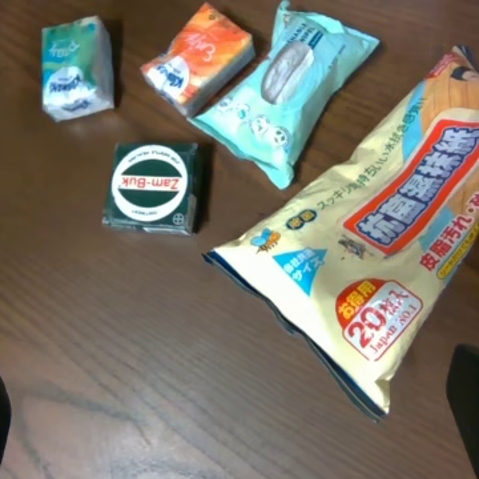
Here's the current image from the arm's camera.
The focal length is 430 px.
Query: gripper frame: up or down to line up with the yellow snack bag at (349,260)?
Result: Down
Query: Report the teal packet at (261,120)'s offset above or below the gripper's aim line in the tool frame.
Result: 0.023 m up
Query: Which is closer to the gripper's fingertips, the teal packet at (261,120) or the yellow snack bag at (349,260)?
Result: The yellow snack bag
